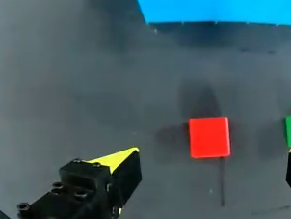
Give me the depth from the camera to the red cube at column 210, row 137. It's 0.147 m away.
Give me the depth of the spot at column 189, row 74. It's 0.185 m away.
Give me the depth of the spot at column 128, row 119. It's 0.192 m away.
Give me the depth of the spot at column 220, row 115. It's 0.174 m away.
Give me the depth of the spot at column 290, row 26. It's 0.167 m away.
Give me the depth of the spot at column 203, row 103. It's 0.179 m away.
